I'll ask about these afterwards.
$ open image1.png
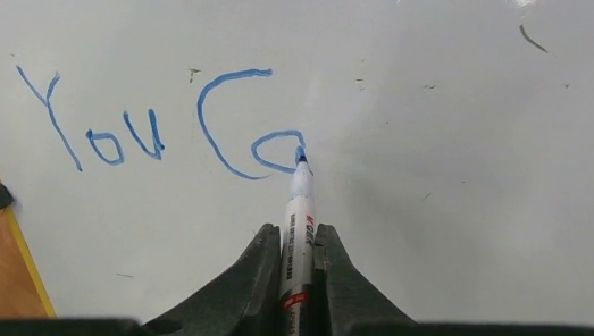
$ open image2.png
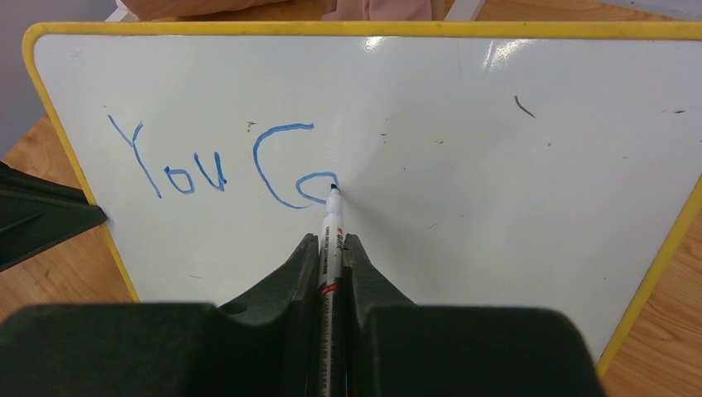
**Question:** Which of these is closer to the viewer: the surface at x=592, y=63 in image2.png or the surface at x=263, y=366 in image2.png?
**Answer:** That would be the surface at x=263, y=366 in image2.png.

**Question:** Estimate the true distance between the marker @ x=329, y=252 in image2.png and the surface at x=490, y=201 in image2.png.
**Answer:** Straight line: 3.7 in.

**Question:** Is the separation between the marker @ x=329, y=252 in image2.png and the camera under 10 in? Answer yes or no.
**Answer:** Yes.

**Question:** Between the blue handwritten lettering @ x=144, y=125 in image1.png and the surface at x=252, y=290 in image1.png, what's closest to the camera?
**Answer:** Closer: the surface at x=252, y=290 in image1.png

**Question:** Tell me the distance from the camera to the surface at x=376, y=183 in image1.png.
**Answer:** 8.1 in from the camera.

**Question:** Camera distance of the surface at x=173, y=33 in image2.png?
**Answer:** The depth is 6.8 in.

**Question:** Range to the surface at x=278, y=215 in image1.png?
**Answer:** It's roughly 9.1 in from the lens.

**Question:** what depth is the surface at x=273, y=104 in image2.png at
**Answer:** Approximately 7.0 in.

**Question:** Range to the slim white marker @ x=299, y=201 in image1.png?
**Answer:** The camera is 6.2 in from the slim white marker @ x=299, y=201 in image1.png.

